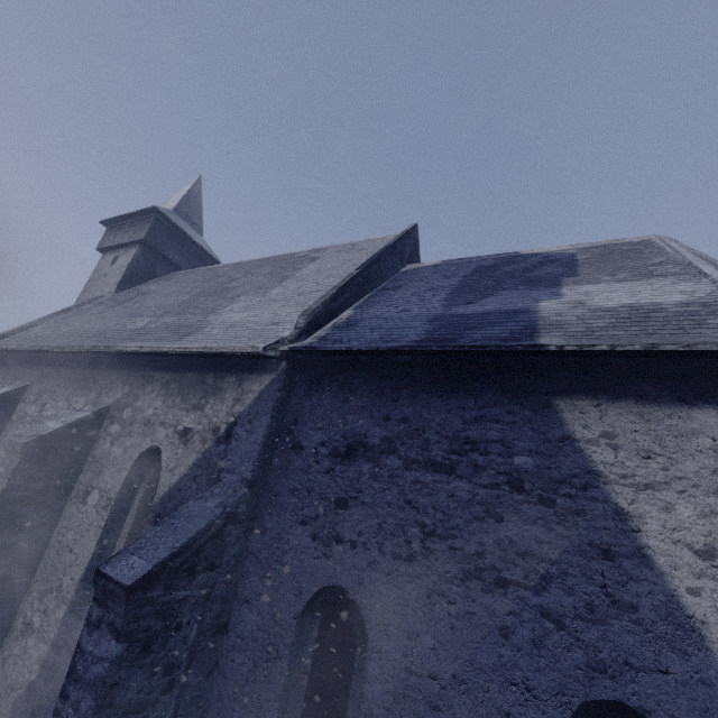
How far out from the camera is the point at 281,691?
4293 mm

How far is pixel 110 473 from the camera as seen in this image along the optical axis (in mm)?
6727

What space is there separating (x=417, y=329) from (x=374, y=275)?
354 centimetres

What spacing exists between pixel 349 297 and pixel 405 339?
270 centimetres

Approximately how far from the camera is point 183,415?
648cm

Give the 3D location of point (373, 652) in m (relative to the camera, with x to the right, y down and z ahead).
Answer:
(0.16, 3.30, 4.04)

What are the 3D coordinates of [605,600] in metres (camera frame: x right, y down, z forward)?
(2.31, 2.27, 3.37)

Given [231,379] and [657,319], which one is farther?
[231,379]

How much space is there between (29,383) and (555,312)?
41.8ft

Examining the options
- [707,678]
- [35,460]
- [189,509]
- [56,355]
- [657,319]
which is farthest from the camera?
[56,355]

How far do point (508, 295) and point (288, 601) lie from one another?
582 cm

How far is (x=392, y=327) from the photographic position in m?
6.10

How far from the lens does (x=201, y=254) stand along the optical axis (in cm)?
1881

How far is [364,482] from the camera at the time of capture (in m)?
4.86

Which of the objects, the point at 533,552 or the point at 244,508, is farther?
the point at 244,508

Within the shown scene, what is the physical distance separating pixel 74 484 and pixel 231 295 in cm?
552

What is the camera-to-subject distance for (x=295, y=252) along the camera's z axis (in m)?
13.5

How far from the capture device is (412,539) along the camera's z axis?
14.2 feet

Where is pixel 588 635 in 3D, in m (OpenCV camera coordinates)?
(2.13, 2.57, 3.33)

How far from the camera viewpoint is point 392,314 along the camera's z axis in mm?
6723

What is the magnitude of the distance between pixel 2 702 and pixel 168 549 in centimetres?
473

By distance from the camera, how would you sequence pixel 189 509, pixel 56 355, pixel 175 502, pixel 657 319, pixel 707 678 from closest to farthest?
pixel 707 678, pixel 657 319, pixel 189 509, pixel 175 502, pixel 56 355

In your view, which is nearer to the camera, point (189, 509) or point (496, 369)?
point (496, 369)
